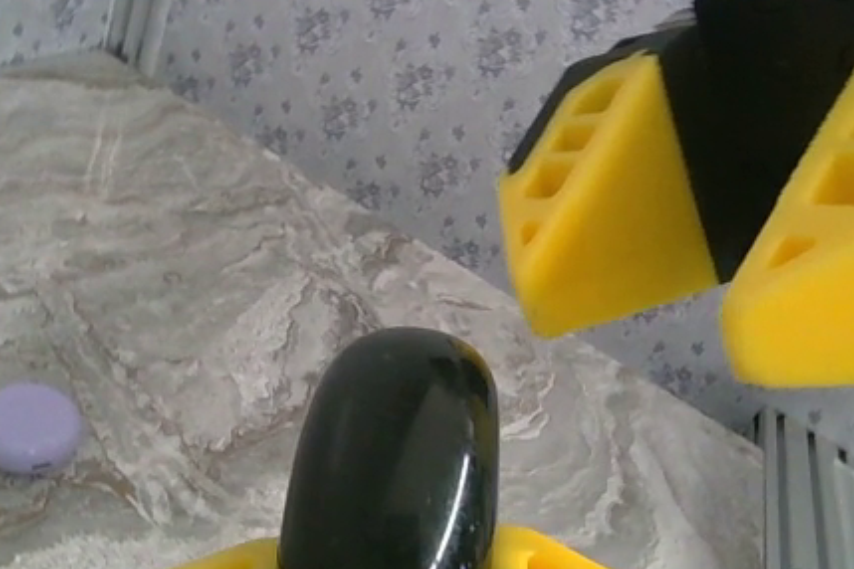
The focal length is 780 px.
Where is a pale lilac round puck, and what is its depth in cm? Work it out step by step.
Location: (26, 426)
Edges: (27, 382), (27, 476)
Size in the image = 476 - 382 = 94 px
Actual size: about 4.7 cm
Depth = focal length * actual size / size in the image = 780 * 4.7 / 94 = 39.0 cm
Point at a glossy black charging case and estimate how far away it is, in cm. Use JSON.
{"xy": [387, 488], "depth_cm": 6.7}
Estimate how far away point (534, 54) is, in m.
0.68
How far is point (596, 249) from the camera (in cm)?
16.0
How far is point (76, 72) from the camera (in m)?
0.72
